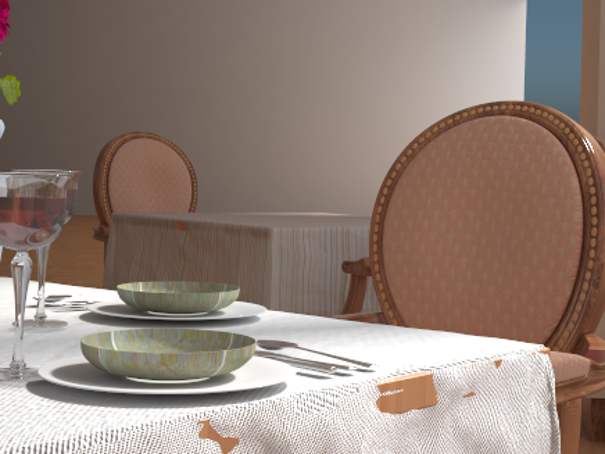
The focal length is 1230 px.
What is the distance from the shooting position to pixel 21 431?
2.27ft

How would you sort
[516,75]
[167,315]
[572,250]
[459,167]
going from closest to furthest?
[167,315]
[572,250]
[459,167]
[516,75]

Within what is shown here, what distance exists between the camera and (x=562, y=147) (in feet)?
5.39

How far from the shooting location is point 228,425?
30.1 inches

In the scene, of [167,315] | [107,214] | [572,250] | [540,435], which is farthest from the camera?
[107,214]

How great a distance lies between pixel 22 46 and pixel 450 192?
1786 cm

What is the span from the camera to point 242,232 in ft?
10.1

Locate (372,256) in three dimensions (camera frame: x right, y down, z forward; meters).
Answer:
(0.10, 0.04, 1.81)

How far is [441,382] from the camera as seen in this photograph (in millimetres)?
942

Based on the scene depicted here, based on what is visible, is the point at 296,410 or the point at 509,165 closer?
the point at 296,410

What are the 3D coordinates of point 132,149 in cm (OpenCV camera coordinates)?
(-57, -26, 419)

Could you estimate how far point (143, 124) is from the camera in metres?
18.7

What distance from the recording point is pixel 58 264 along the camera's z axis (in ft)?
32.5

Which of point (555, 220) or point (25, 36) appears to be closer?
point (555, 220)

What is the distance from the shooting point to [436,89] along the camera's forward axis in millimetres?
18105

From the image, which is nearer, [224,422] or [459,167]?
[224,422]

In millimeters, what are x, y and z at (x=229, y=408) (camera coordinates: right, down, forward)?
(-44, 111, 770)

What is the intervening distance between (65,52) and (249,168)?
10.8ft

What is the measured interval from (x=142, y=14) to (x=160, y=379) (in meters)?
18.2

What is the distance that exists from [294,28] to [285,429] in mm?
17796

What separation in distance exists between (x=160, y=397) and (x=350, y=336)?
0.33 metres

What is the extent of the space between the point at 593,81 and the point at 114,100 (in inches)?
602

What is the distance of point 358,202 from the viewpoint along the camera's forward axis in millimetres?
18321
